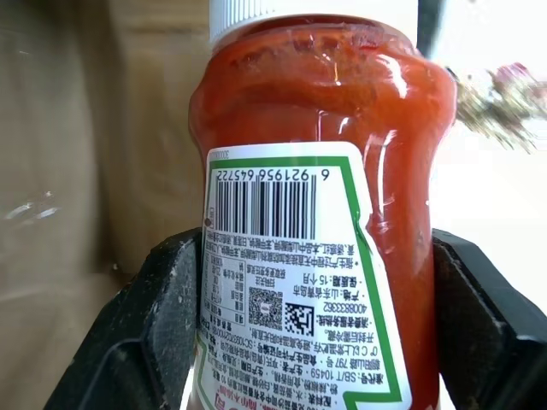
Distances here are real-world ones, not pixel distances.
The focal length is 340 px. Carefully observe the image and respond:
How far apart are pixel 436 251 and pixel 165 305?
0.196ft

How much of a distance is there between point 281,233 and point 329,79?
0.098ft

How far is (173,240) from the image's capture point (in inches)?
3.19

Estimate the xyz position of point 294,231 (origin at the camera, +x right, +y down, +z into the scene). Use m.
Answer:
(0.005, 0.005, 0.063)

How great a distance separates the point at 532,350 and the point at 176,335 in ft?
0.214

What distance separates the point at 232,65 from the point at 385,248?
0.047m

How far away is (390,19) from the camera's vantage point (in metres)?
0.068

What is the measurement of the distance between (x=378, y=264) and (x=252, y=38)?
0.167 ft

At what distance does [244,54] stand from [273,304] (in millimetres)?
50

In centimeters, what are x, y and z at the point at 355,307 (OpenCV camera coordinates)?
(1.6, 1.9, 6.2)

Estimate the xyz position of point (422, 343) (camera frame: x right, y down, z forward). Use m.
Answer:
(0.030, 0.028, 0.067)

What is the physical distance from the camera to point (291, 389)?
0.210 ft

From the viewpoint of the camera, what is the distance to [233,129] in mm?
70

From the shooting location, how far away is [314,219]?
0.205ft

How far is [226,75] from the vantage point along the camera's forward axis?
0.228 ft

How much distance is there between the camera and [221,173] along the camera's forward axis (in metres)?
0.071

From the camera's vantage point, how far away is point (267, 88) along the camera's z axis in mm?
65

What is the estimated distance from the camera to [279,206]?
0.210 ft
